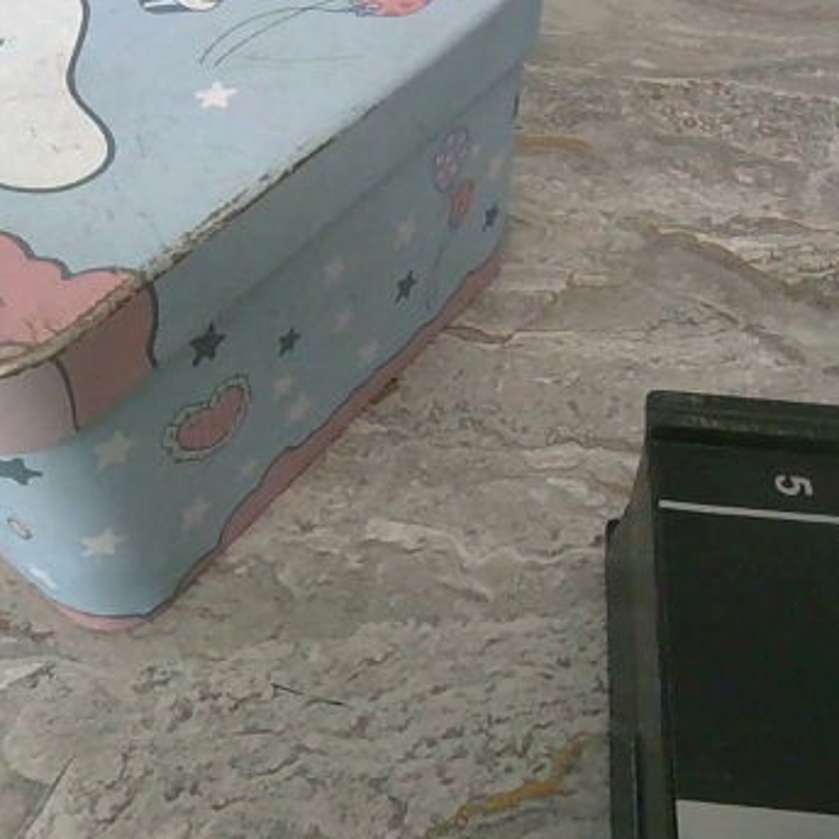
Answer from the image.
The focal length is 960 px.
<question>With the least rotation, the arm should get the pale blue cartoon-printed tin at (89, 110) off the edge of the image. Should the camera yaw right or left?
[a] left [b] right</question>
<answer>b</answer>
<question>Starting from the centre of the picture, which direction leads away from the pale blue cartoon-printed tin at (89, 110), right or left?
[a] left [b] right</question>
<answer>b</answer>
